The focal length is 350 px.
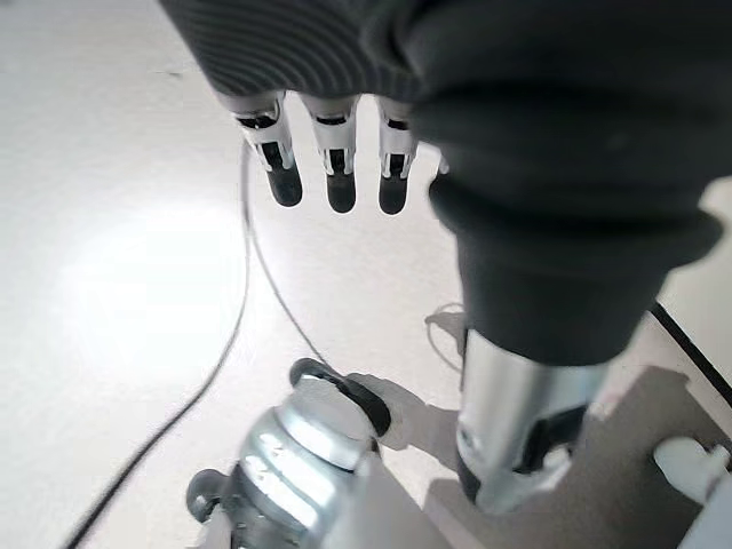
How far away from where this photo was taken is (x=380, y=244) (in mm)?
651

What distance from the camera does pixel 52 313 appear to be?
1.898 feet

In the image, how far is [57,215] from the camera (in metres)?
0.60

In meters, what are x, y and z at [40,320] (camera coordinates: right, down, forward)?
(-0.521, 0.033, 0.577)

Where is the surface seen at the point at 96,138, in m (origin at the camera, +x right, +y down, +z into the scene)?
(-0.457, -0.280, 0.615)

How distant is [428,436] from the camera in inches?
24.03

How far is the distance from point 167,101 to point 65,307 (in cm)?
39.5

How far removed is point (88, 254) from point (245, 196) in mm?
275

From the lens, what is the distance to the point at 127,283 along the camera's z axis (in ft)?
1.94

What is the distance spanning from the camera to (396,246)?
0.65m

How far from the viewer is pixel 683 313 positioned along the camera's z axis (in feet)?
2.20

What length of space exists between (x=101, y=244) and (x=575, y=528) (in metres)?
0.95

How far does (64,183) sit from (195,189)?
0.702 feet

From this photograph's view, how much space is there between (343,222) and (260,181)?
0.17 m

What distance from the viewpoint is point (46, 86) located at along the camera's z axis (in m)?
0.62

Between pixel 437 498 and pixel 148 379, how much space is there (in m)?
0.52

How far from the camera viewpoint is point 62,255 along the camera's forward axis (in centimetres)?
59.0

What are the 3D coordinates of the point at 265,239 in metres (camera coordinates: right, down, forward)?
(-0.168, -0.109, 0.622)
